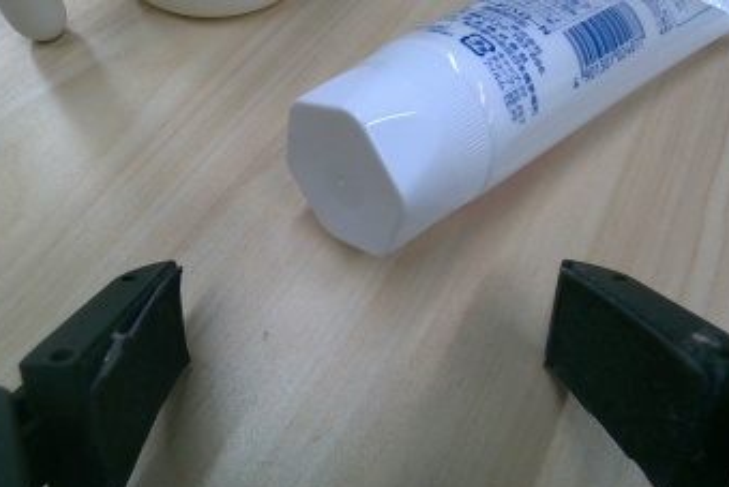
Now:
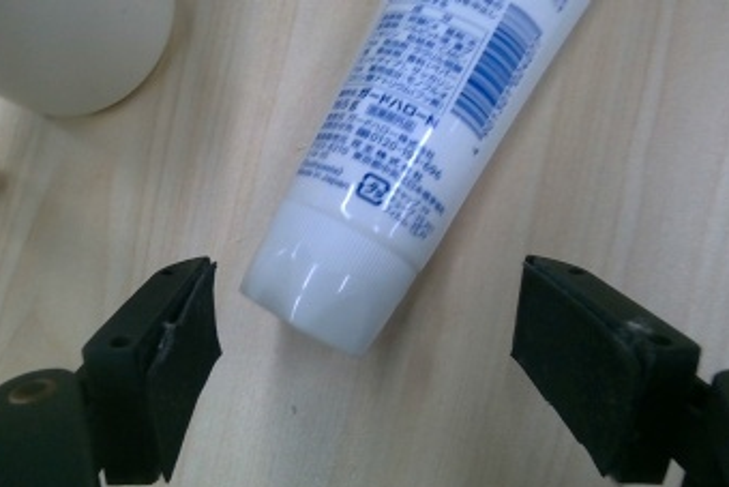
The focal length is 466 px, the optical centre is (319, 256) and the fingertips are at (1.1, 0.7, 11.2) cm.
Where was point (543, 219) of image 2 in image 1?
[614, 227]
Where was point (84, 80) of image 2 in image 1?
out of view
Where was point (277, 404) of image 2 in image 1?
[247, 321]
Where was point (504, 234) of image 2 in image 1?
[570, 227]
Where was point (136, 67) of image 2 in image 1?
out of view
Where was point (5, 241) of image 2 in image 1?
[31, 83]
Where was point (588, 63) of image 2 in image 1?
[668, 121]
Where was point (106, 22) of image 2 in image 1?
out of view
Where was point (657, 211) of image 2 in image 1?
out of view
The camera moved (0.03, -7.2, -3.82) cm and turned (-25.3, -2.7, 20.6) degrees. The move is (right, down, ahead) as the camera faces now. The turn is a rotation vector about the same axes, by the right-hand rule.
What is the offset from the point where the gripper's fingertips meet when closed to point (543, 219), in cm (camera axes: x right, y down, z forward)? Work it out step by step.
Same point in image 1: (614, 227)
Lens distortion: small
Corrected for the turn = (614, 227) rotated by (25.3, 2.7, -20.6) degrees = (632, -144)
Disparity in y = -144 − 219 = -363 px
Pixels from centre = -144 − 256 = -400 px
Depth = (focal length × move down − pixels from centre × move ahead) ÷ disparity = (466 × (-7.2) − (-400) × (-3.82)) ÷ (-363) = (-3355.2 − 1528) ÷ (-363) = -4883.2 ÷ (-363) = 13.5 cm
Right of the camera = (x − centre x) × depth ÷ focal length = (543 − 319) × 13.5 ÷ 466 = 6.5 cm
Down from the camera = (y − centre y) × depth ÷ focal length = (219 − 256) × 13.5 ÷ 466 = -1.1 cm
Offset = (right, down, depth) − fingertips = (6.5, -1.1, 13.5) − (1.1, 0.7, 11.2) = (5.4, -1.8, 2.3) cm
Would closing now pinch that exact spot? no
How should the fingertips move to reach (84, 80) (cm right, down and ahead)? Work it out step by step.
Same point in image 1: out of view, so can't triangulate
Depth ≈ 13.0 cm
Right of the camera = (x − centre x) × depth ÷ focal length = (84 − 319) × 13.0 ÷ 466 = -6.6 cm
Down from the camera = (y − centre y) × depth ÷ focal length = (80 − 256) × 13.0 ÷ 466 = -4.9 cm
Offset = (right, down, depth) − fingertips = (-6.6, -4.9, 13.0) − (1.1, 0.7, 11.2) = (-7.7, -5.6, 1.8) cm
Would closing now pinch that exact spot? no
